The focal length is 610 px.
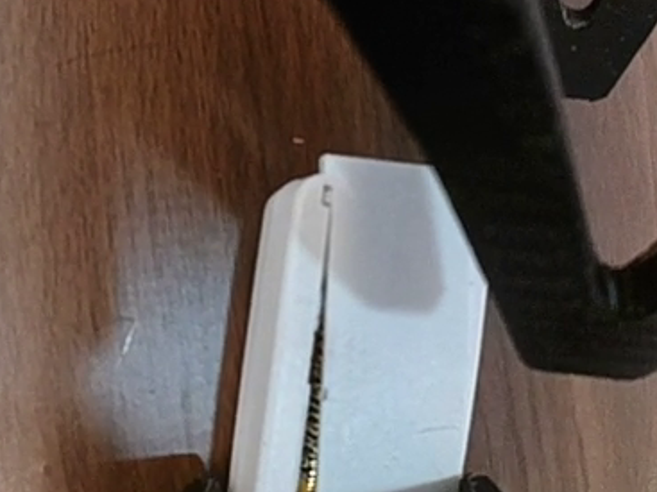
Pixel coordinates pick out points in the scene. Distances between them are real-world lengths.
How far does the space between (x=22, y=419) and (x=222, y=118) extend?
63 millimetres

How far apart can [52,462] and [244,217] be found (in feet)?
0.180

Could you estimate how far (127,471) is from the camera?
0.096 m

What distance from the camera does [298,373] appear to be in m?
0.086

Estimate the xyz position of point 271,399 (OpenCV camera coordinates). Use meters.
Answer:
(-0.008, 0.022, 0.085)

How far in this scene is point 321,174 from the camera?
0.291 ft

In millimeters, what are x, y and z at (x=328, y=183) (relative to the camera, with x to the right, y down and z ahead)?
(0, -9, 89)

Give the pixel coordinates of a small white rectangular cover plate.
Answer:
(401, 351)

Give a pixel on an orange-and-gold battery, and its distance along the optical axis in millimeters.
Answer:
(312, 430), 86 millimeters

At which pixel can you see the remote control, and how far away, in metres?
[269, 351], 0.087 metres

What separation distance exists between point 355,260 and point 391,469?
33 millimetres

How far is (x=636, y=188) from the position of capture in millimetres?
141

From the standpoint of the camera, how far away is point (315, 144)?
111 mm

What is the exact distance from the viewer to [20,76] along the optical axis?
9.2cm

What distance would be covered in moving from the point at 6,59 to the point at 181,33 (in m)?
0.032

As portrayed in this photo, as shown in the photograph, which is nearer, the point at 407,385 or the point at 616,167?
the point at 407,385

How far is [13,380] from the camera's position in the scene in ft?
0.297

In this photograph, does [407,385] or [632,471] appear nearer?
[407,385]

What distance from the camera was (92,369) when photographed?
0.313 feet
